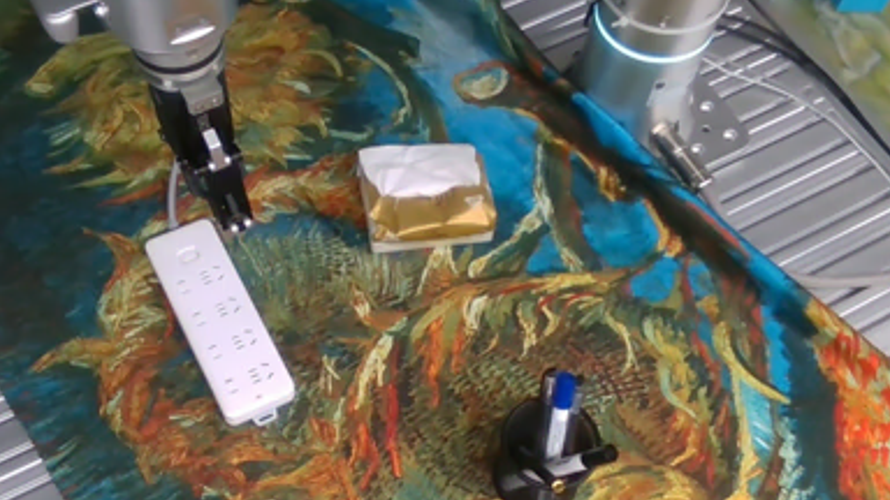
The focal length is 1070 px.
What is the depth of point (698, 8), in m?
1.016
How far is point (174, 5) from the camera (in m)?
0.703
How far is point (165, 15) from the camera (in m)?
0.708
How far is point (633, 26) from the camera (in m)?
1.050
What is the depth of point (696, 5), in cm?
101.1
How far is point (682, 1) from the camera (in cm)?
100.4
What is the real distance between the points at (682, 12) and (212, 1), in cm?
50.5
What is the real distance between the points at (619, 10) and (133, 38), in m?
0.525
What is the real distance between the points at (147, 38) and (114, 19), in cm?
2.5
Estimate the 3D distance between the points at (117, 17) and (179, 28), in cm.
4.3
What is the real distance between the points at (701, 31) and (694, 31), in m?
0.011
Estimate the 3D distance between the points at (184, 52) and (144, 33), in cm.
3.1
